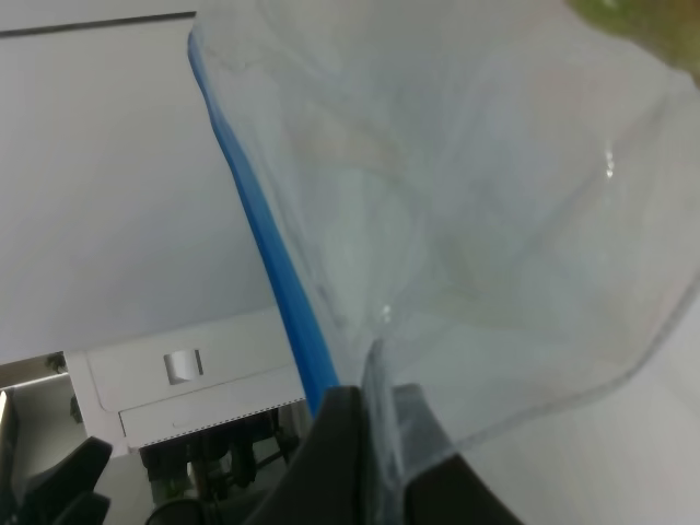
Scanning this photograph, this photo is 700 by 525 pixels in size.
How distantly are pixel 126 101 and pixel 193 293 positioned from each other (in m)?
0.27

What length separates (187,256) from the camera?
871mm

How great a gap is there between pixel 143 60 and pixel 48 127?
0.13 meters

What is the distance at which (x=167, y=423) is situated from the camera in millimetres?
1766

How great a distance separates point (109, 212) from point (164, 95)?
0.16 meters

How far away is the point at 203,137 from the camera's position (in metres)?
0.79

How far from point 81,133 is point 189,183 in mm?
132

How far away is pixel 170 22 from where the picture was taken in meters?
0.72

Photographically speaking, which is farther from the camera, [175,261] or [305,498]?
[175,261]

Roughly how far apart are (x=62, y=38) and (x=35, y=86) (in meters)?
0.06

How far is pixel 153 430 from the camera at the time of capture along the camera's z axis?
1.77 m

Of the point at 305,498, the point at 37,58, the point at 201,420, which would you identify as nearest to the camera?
the point at 305,498

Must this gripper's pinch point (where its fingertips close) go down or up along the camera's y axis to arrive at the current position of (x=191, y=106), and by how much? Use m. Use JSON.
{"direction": "up", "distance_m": 0.211}

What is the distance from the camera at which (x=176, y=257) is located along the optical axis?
868 mm

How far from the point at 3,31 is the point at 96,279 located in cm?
30.9

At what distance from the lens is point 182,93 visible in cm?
76.3

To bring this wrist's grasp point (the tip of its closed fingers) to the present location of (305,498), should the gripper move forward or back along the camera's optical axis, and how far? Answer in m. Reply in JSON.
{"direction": "back", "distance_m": 0.038}

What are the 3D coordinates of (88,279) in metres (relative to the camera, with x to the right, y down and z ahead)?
(-0.334, 0.020, 0.849)

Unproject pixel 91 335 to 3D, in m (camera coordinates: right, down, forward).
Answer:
(-0.346, 0.095, 0.891)

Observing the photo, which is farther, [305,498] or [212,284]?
[212,284]

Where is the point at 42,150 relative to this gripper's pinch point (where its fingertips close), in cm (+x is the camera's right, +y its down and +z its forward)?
(-34.9, -15.6, 63.1)

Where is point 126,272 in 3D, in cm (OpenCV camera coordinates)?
(-29.0, 1.2, 85.9)

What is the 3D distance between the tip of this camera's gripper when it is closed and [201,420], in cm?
172.1

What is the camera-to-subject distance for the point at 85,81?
2.390 feet

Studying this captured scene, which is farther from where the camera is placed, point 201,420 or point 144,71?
point 201,420

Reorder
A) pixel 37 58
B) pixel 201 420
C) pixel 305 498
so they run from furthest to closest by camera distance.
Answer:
1. pixel 201 420
2. pixel 37 58
3. pixel 305 498

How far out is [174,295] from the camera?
897 mm
